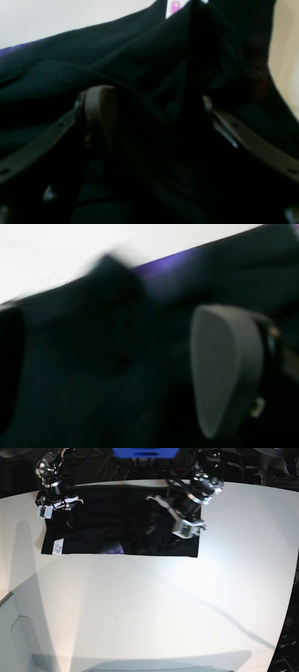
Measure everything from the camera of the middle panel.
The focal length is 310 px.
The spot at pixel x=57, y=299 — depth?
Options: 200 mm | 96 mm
200 mm
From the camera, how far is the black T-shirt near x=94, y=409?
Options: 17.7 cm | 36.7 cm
17.7 cm
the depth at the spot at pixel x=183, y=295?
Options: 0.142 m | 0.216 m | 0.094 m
0.216 m
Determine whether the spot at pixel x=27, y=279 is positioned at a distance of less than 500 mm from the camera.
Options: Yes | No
Yes
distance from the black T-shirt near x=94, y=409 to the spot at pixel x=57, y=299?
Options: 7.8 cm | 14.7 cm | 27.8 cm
7.8 cm
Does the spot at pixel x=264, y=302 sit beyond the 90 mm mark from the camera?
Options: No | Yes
Yes
